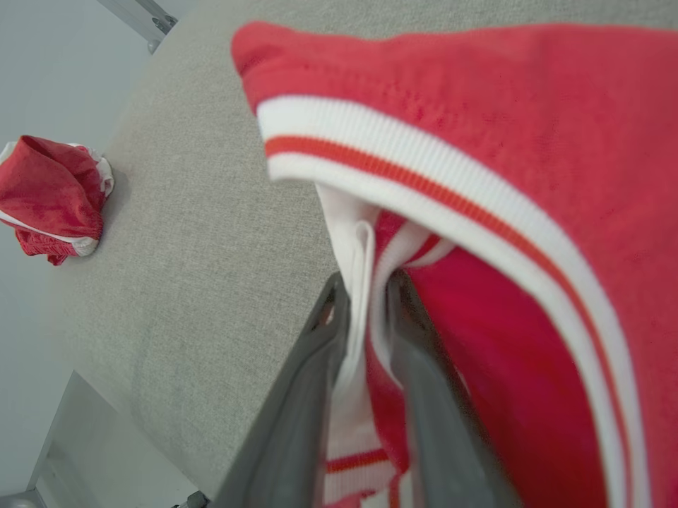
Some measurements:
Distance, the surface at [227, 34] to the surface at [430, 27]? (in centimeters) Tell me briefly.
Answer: Around 24.4cm, point to point.
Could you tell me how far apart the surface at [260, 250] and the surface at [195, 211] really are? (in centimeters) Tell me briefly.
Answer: 8.7cm
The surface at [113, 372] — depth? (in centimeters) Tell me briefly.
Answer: 28.9cm or so.
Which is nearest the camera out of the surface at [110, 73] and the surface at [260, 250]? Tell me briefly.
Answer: The surface at [260, 250] is closest.
